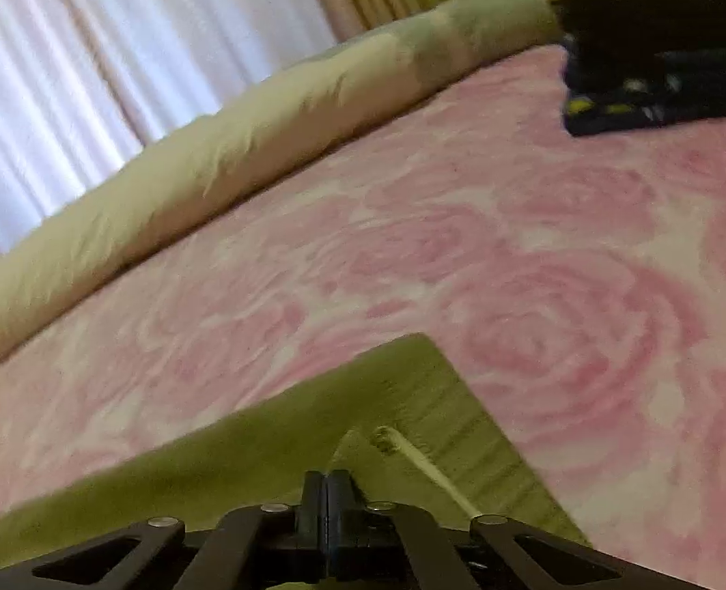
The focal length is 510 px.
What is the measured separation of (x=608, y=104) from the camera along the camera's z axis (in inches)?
13.79

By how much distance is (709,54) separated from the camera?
0.933 ft

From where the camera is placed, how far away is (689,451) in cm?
12.4

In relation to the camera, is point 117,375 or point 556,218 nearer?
point 556,218

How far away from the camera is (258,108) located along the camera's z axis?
0.679 metres

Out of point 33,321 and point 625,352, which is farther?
point 33,321

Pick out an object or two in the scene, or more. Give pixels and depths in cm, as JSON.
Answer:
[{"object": "white drawstring", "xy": [421, 468], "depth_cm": 12.6}]

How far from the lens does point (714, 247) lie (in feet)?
0.637

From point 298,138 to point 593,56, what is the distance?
0.422 meters

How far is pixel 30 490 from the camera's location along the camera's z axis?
265 millimetres

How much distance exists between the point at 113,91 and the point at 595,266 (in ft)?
6.024

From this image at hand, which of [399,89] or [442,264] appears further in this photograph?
[399,89]

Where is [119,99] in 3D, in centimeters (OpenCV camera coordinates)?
(-85.5, -73.6, 160.1)

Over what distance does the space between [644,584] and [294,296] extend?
288 mm

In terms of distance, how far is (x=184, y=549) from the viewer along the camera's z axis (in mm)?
80

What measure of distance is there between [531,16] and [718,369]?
2.659ft

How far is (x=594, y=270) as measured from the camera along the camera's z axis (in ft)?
0.717

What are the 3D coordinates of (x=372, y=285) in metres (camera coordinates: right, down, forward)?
(0.006, -0.006, 0.297)
